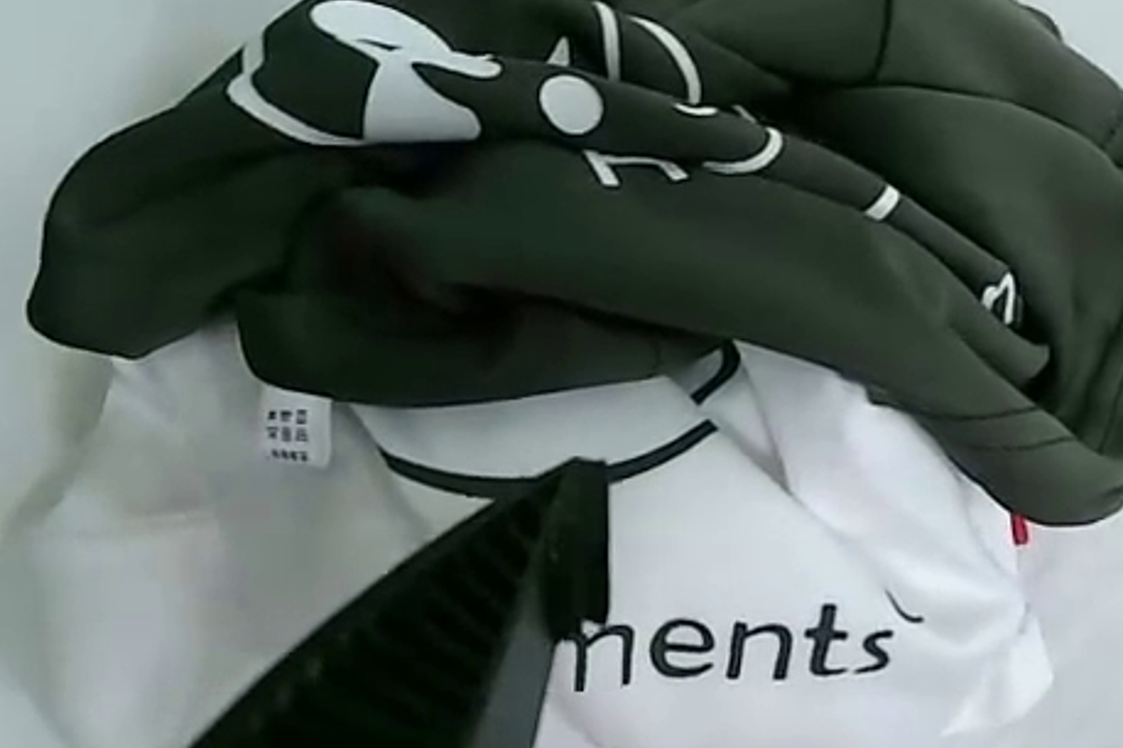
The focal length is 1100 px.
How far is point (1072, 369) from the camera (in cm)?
26.1
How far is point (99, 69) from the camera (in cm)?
32.6
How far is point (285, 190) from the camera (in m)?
0.196
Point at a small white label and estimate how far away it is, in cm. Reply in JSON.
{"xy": [295, 423], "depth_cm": 19.2}
